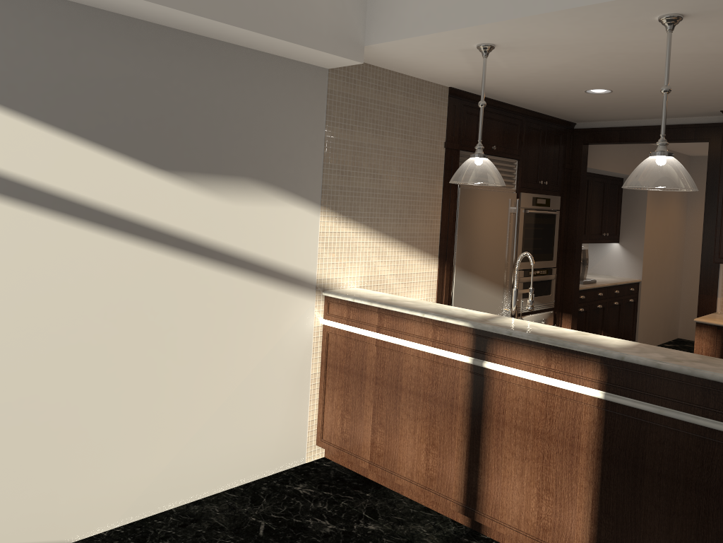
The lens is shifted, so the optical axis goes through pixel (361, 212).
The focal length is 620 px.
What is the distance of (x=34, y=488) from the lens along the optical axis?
9.14 ft

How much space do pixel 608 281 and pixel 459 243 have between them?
10.6 ft

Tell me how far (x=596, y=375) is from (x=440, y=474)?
1.08 meters

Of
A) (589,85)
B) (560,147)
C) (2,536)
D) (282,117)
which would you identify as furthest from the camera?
(560,147)

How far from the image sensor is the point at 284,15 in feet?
10.7

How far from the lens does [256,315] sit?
3612mm

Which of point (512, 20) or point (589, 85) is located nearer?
point (512, 20)

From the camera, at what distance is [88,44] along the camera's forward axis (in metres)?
2.85

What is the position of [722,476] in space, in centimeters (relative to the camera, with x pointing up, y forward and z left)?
(-101, 240, -139)

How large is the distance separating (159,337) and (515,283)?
195 centimetres

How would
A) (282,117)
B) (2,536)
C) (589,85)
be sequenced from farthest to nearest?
(589,85)
(282,117)
(2,536)

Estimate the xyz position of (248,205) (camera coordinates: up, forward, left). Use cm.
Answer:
(4, 353, 64)

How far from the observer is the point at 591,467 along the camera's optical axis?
9.04ft

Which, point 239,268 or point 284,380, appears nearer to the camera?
point 239,268

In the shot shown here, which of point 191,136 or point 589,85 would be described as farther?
point 589,85

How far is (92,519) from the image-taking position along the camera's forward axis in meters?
2.98

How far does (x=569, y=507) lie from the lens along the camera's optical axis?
282 cm

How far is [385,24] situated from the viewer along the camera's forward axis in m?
3.58

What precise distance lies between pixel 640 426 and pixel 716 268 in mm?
3377

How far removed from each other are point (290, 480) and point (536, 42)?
2876mm

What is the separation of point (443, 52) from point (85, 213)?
7.18ft

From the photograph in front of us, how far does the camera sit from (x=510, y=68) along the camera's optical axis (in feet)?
13.3

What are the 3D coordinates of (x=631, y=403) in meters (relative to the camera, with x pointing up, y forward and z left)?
(-0.80, 2.62, -1.13)
